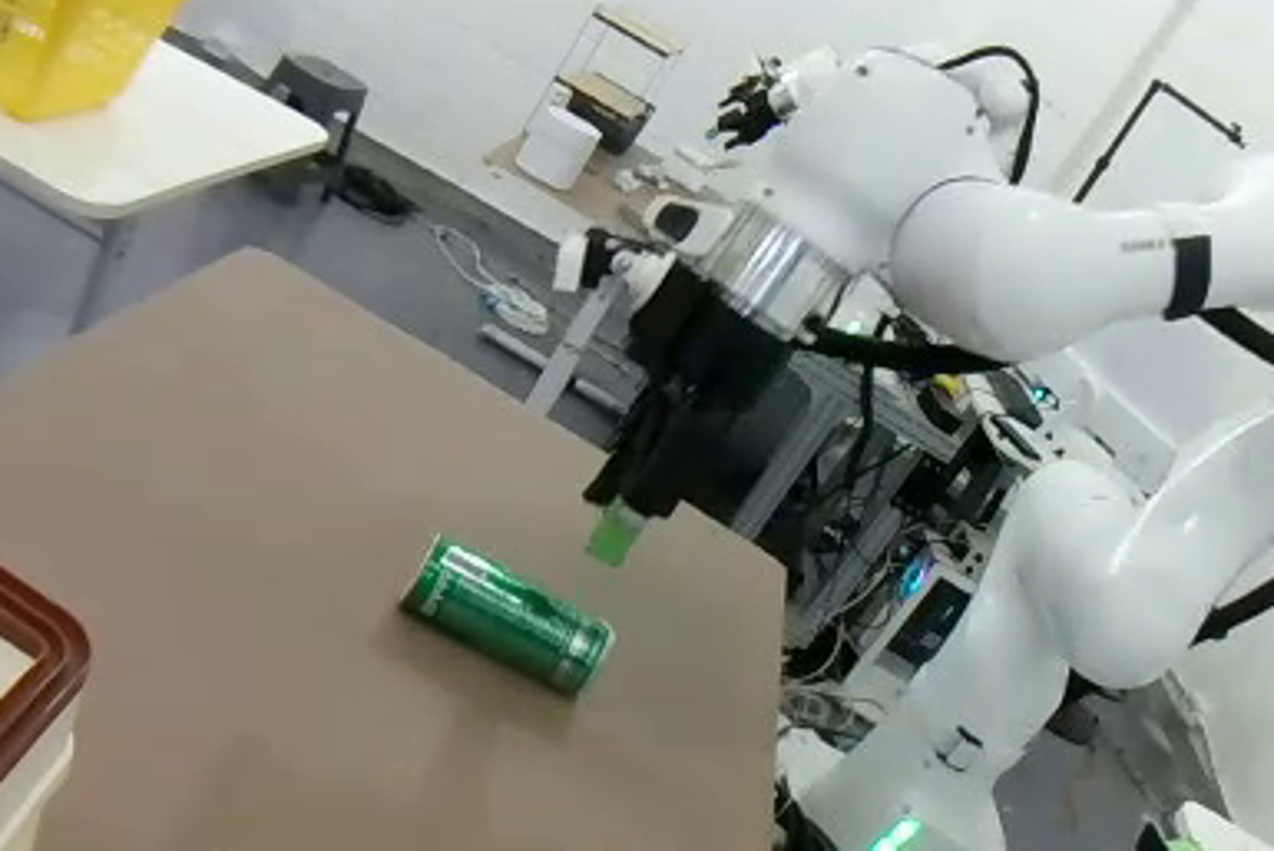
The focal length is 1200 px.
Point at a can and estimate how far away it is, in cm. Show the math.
Position in the image: (507, 614)
Edge pixels: (421, 572), (598, 668)
Apparent size = √((598 - 421)² + (668 - 572)²) = 201 px
Actual size ≈ 12.8 cm
Distance = focal length · actual size / apparent size = 1200 · 12.8 / 201 = 76.4 cm
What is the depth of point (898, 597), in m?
2.89
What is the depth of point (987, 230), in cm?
62.9
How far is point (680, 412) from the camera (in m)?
0.67
